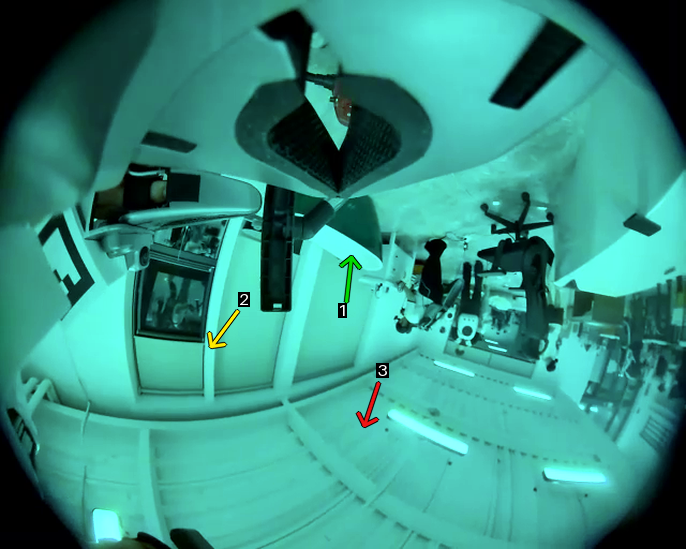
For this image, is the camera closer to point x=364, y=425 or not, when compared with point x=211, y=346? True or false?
false
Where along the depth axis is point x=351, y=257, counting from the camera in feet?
6.8 ft
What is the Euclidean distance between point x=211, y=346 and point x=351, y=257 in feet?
6.1 ft
